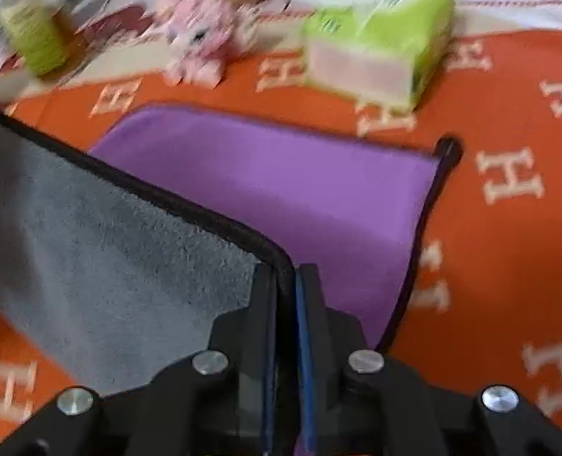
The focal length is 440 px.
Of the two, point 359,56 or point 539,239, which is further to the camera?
point 359,56

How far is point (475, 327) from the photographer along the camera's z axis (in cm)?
23.0

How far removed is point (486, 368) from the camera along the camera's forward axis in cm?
21.5

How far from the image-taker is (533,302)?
0.229m

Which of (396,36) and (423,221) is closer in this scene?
(423,221)

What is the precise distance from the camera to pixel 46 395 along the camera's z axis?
240 millimetres

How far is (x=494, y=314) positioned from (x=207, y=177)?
217mm

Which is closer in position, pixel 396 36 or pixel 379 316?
pixel 379 316

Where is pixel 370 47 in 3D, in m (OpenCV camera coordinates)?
(0.067, -0.133, 0.299)

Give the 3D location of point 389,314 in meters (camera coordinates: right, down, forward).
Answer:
(0.060, 0.050, 0.238)

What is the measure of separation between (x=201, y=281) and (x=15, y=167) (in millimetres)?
126

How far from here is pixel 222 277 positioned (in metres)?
0.142

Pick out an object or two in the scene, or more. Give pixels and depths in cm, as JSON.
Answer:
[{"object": "green tissue box", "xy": [381, 42], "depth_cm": 29.6}]

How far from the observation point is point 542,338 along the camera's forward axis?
216 mm

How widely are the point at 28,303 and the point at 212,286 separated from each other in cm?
14.6

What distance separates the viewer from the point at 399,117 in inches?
13.04

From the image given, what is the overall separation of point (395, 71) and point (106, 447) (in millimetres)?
306

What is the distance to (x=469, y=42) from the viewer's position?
375 millimetres
